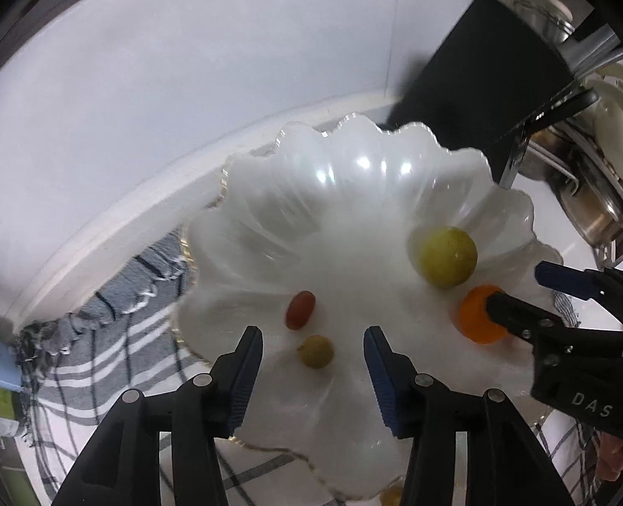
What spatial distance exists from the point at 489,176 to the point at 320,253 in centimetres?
17.7

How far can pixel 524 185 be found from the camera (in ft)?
0.91

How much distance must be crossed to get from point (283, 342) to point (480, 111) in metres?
0.26

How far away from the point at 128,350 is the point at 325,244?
0.20 meters

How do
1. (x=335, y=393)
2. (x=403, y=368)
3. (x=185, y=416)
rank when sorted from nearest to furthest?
(x=185, y=416) < (x=403, y=368) < (x=335, y=393)

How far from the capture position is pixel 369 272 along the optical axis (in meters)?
0.20

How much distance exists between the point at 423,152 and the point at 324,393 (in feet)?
0.73

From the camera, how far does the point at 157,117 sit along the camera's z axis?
160mm

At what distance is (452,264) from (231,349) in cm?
16.0

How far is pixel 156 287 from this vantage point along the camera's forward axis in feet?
0.67

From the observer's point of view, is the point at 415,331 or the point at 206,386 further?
the point at 415,331

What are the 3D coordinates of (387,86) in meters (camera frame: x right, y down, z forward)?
(0.101, -0.224, 0.278)

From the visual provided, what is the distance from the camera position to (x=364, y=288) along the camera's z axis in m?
0.20

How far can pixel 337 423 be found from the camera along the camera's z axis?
0.13 meters

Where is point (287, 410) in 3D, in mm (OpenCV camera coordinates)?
(-14, 89, 124)

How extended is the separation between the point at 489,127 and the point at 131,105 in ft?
1.00

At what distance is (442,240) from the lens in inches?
6.65

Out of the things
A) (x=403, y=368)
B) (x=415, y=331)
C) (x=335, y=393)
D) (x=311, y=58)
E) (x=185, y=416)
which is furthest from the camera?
(x=311, y=58)

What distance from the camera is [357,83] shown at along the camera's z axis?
25.2 centimetres

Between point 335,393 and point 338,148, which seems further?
point 338,148

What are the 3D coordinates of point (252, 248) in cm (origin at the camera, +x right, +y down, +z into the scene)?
(-4.4, -0.4, 18.9)

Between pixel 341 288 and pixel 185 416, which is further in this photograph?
pixel 341 288

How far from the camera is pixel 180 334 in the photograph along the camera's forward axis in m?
0.12
